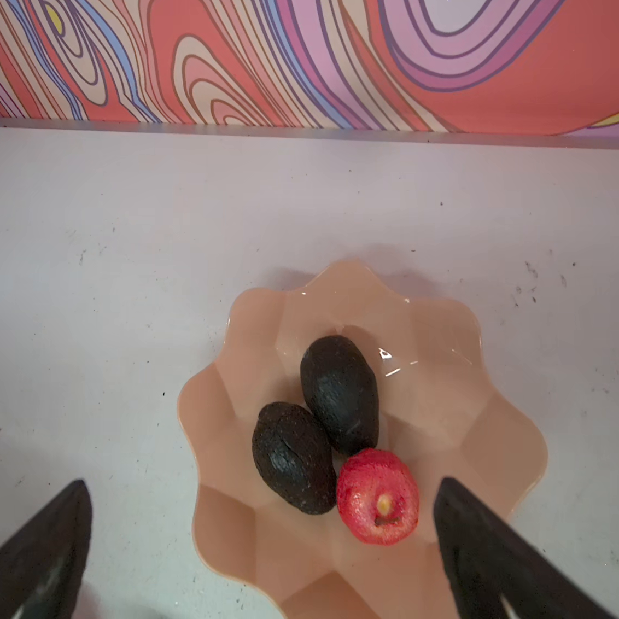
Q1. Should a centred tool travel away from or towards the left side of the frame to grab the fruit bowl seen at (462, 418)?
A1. away from

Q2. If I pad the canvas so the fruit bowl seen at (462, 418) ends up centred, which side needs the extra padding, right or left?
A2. right

